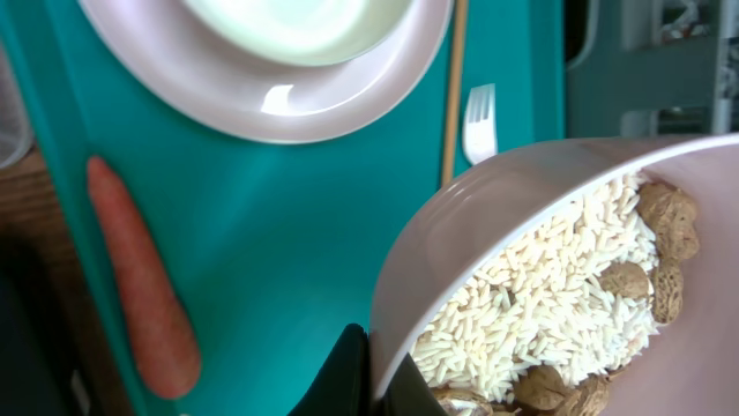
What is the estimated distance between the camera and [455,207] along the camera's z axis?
0.090m

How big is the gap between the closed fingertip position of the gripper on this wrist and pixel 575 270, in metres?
0.071

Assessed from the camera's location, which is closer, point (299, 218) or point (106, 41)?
point (106, 41)

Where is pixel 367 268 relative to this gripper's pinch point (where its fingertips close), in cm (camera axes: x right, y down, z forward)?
(-0.1, 0.5, 15.1)

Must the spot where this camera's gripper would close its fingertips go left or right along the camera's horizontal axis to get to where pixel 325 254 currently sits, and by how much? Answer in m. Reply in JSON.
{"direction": "left", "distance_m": 0.028}

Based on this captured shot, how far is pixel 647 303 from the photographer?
12.6 cm

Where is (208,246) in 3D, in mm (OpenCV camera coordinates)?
(-92, 21, 211)

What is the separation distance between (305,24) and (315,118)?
0.164 feet

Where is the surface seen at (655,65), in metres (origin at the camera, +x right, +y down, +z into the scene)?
(0.160, -0.081, 0.209)

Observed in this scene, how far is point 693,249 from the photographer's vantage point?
0.118 metres

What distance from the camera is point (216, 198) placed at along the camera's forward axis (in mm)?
208

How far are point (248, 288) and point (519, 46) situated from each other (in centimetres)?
23.7

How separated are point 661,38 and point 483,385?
0.213m

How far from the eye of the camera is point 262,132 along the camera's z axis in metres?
0.194

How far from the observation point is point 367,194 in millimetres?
237

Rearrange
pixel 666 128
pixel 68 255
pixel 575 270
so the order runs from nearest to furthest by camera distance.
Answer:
pixel 575 270 < pixel 68 255 < pixel 666 128

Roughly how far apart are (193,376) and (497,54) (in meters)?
0.270

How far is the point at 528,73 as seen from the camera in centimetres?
26.2

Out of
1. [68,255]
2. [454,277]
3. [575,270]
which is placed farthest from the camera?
[68,255]

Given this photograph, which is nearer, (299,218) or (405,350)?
(405,350)

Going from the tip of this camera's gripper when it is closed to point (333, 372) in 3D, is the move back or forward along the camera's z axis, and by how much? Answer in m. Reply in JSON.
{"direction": "back", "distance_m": 0.028}

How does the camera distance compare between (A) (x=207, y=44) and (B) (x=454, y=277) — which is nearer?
(B) (x=454, y=277)

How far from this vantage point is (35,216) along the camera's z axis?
0.183m

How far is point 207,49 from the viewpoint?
0.614 ft

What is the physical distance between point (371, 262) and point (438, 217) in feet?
0.518

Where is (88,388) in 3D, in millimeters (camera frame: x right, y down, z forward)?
(-150, 96, 198)

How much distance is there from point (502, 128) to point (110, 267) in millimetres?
251
